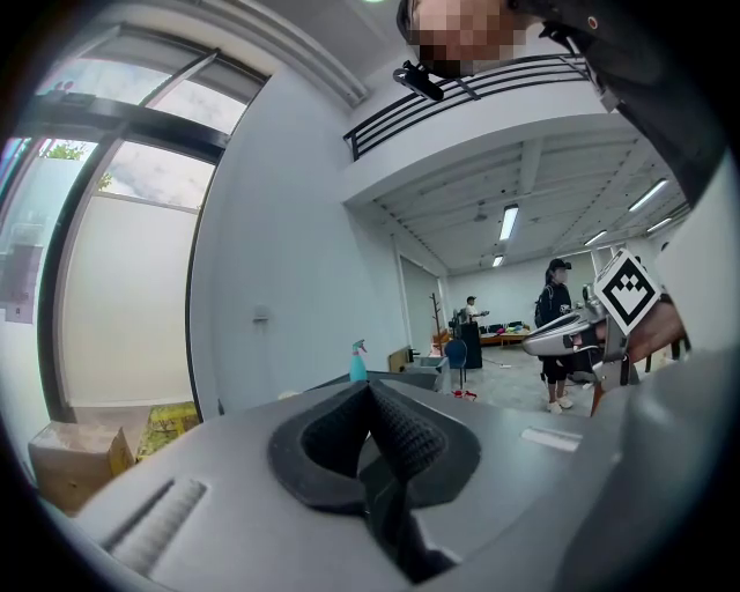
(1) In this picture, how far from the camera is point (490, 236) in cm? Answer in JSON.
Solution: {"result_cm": 328}
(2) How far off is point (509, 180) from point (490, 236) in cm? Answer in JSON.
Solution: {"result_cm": 186}
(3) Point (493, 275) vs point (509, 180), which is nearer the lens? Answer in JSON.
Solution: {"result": "point (509, 180)"}
